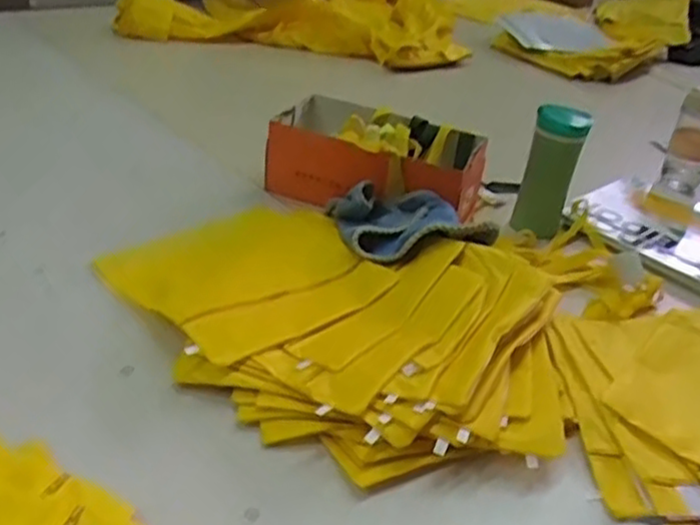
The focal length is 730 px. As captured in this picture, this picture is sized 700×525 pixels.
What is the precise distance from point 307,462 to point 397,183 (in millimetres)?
468

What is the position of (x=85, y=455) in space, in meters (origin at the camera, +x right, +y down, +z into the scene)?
(-0.252, 0.184, 0.689)

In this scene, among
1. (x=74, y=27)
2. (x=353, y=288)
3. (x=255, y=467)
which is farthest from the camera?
(x=74, y=27)

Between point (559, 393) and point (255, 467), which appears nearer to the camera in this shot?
point (255, 467)

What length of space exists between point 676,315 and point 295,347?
0.548 meters

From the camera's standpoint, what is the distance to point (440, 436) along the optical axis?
672 mm

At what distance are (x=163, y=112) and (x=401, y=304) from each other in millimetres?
977

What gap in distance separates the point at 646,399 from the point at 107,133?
0.871 m

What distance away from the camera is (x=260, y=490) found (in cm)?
63.6

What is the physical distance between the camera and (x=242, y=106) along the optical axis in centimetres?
162.0

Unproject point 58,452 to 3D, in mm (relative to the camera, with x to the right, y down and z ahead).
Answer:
(-283, 184, 703)

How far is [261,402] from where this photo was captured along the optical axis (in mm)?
705

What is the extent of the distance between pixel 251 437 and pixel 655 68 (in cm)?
194.5

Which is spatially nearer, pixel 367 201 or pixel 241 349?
pixel 241 349

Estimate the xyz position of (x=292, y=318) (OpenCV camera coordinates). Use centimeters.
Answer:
(-6.4, 6.3, 81.5)

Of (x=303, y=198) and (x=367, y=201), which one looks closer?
(x=367, y=201)

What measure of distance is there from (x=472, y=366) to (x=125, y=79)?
1176 millimetres

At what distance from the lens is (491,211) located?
117.5 cm

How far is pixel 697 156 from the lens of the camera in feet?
4.890

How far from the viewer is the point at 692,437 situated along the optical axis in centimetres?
76.2

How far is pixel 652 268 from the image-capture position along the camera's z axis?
41.70 inches

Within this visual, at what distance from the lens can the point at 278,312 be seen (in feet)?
2.656

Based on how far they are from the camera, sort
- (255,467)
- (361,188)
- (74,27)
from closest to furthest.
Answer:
(255,467), (361,188), (74,27)
